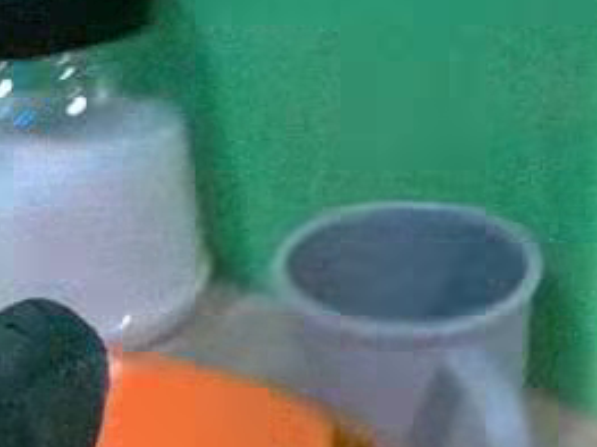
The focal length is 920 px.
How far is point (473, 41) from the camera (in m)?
0.330
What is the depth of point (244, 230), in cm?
44.7
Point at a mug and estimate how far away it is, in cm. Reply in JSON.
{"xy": [409, 296], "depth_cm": 34.1}
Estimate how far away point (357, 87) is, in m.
0.373
